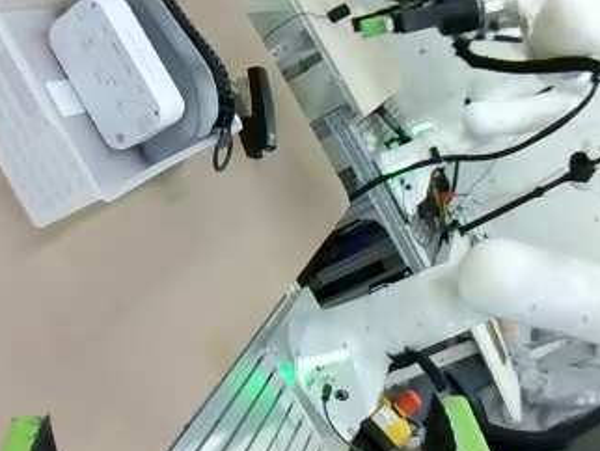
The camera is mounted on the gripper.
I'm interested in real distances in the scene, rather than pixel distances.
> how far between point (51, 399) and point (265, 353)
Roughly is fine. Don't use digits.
Five hundred seventy-two millimetres
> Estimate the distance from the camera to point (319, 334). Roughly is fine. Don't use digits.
One thousand forty-two millimetres
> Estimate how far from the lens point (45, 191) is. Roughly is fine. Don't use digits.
Four hundred sixty-one millimetres
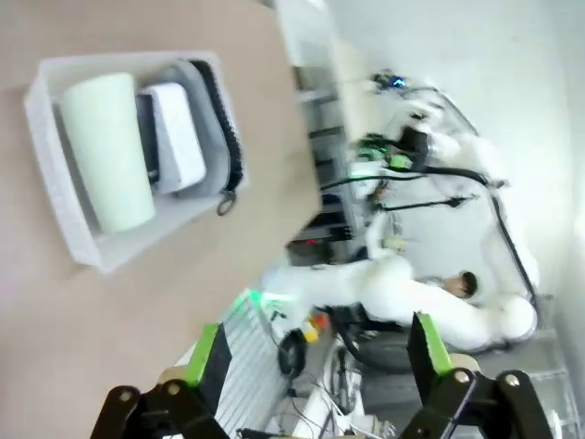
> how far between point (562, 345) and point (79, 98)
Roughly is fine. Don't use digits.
Three thousand nine hundred thirty-five millimetres
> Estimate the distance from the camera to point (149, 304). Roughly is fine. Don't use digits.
Four hundred eleven millimetres
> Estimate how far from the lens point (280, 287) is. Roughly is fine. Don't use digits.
Eight hundred ninety-five millimetres
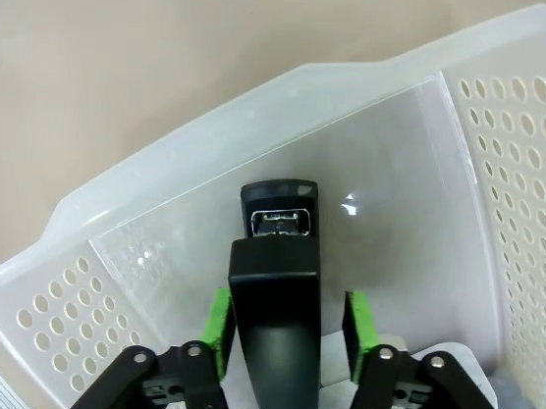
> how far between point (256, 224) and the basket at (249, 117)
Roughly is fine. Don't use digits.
Forty-nine millimetres
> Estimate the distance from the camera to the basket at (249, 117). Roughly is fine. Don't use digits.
One hundred fifty millimetres
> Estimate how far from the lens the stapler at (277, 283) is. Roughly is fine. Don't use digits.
One hundred six millimetres
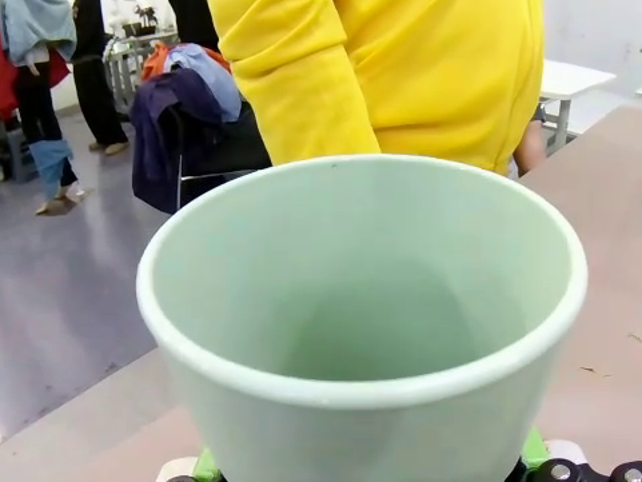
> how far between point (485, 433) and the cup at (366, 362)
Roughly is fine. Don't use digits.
Seventy-three millimetres
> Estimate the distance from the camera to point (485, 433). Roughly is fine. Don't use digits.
Sixty-nine millimetres
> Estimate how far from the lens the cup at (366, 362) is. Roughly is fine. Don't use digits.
One hundred forty millimetres
